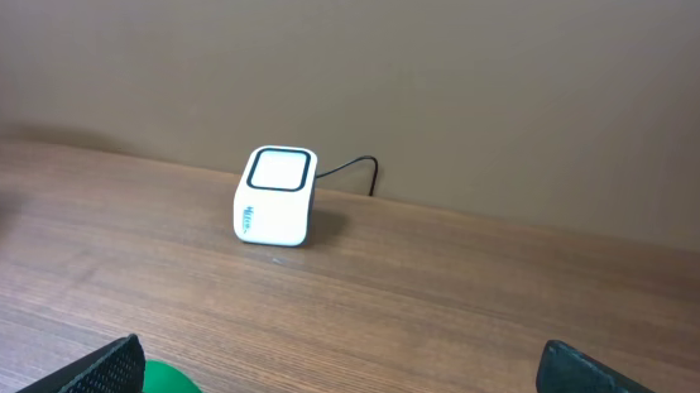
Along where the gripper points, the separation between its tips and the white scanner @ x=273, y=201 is 37 cm.
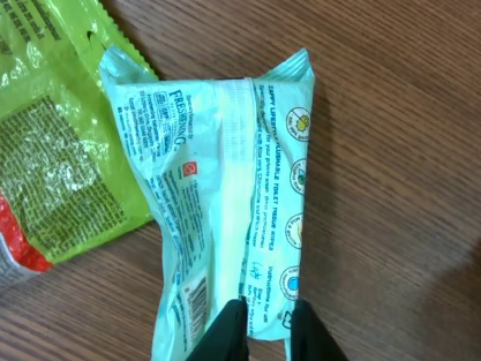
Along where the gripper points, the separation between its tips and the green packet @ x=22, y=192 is 6 cm.
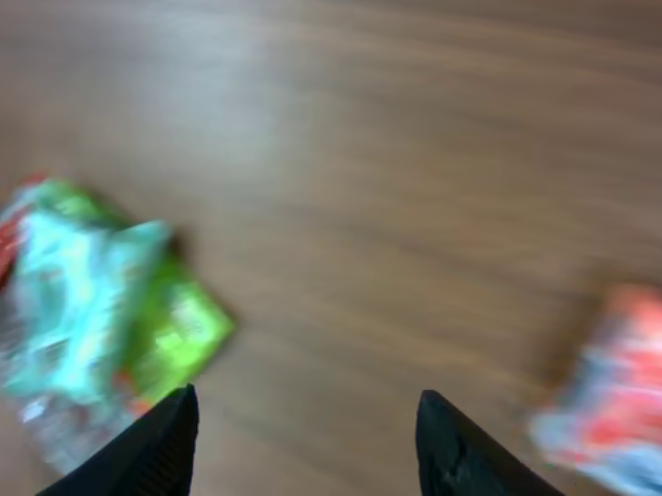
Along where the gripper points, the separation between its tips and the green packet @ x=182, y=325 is 14 cm.
